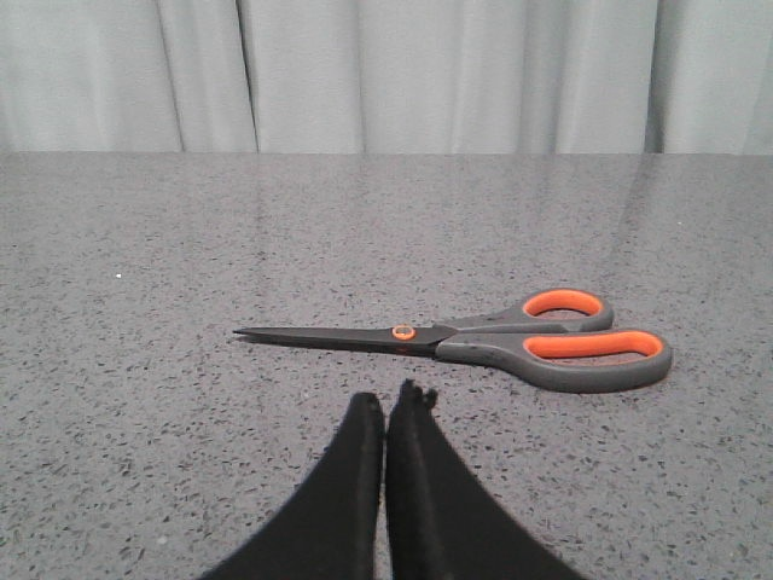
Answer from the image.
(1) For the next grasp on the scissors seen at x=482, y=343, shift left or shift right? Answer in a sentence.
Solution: For the scissors seen at x=482, y=343, it's right.
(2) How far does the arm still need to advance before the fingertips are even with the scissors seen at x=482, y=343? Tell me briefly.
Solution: 14.6 cm more.
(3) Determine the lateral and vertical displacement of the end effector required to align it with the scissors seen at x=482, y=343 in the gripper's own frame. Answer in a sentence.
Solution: Move 4.6 cm right and 5.8 cm down.
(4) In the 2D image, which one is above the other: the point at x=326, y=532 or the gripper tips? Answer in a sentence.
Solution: The gripper tips appear above the point at x=326, y=532 in the 2D image.
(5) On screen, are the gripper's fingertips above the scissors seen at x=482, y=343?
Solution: No.
